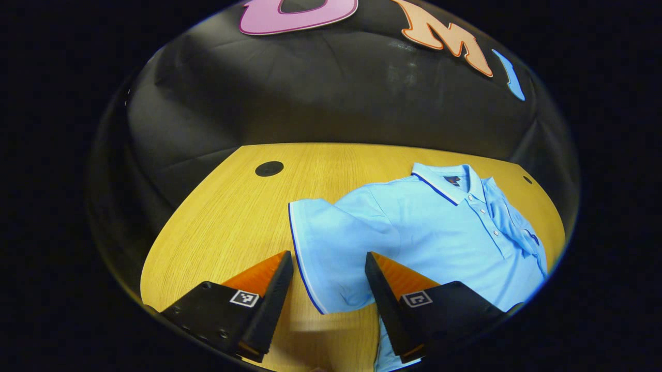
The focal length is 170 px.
Prompt: Find the distance between the point at 278,259 and the camera. Use inches. Answer in JSON.
Response: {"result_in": 5.0}

Prompt: How far off is the point at 199,118 from whoever took this picture in inches? Answer in JSON.
Response: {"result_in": 11.7}

Prompt: Is the point at 216,238 more than 10 inches from where the picture was taken? Answer in JSON.
Response: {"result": false}

Prompt: Between the point at 274,238 and the point at 216,238, what's the distance in inches? Answer in JSON.
Response: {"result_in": 3.0}

